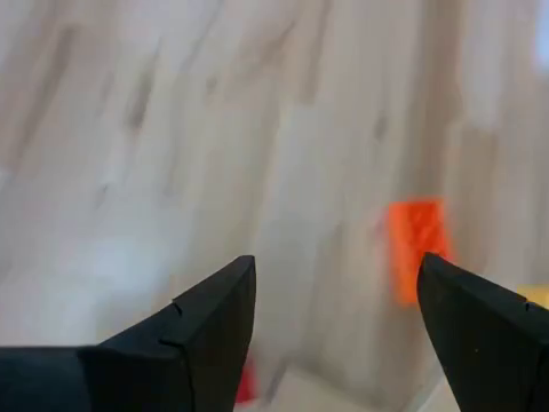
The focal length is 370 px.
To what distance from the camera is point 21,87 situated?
209 mm

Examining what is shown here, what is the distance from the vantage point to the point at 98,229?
206mm

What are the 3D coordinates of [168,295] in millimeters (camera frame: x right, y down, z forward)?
(-58, 50, 208)

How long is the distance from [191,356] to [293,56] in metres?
0.233

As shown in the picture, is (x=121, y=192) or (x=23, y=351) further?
(x=121, y=192)

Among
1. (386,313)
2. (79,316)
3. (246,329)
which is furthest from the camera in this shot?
(386,313)

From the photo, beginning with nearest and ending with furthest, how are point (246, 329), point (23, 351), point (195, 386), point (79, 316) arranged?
point (23, 351) < point (195, 386) < point (246, 329) < point (79, 316)

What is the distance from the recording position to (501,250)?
10.63 inches

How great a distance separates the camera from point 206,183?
22.5cm

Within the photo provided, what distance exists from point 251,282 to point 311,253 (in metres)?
0.140

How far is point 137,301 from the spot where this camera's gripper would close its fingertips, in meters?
0.136

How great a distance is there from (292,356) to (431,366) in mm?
99

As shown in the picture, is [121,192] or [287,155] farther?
[287,155]

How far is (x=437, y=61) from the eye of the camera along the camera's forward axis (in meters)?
0.287

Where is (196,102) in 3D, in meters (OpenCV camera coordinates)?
(-0.048, -0.064, 0.232)

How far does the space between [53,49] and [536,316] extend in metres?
0.254

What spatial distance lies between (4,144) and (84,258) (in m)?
0.072

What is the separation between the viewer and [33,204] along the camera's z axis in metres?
0.200

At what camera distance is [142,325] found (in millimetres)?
67

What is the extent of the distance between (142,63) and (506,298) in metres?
0.226

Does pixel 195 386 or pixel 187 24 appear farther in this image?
pixel 187 24

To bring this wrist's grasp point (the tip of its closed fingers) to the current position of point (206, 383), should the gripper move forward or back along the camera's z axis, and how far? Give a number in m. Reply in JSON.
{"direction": "back", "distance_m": 0.040}

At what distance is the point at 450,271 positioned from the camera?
3.45 inches

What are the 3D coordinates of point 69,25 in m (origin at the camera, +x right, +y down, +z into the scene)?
(-0.118, -0.104, 0.221)

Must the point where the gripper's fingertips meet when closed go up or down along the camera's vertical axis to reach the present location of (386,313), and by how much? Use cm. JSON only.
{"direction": "down", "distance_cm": 5.0}

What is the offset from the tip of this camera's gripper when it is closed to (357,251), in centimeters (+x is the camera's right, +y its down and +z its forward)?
(3.7, 1.0, 13.3)

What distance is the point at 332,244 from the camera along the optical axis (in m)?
0.238
